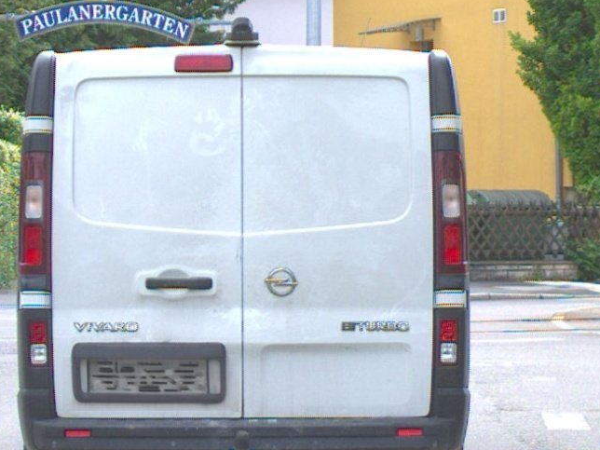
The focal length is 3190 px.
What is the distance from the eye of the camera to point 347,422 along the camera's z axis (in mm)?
12381

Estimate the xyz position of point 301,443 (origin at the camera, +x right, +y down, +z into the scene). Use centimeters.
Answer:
(0, 83, 1229)

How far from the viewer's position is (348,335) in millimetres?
12391

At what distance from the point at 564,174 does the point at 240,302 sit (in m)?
42.7

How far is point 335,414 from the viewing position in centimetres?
1242

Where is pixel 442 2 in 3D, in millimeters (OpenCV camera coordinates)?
(2626, -4083, 58890)

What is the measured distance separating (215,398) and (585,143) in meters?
41.8

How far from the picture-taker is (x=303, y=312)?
12.4 m

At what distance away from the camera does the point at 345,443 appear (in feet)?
40.3

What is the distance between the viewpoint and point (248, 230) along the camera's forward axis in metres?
12.4

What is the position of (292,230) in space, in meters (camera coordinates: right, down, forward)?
(-0.03, 0.02, 12.40)

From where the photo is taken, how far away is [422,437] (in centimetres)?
1231

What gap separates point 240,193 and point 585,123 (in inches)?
1587

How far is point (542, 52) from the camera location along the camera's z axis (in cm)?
5550

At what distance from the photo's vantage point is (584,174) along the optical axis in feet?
177
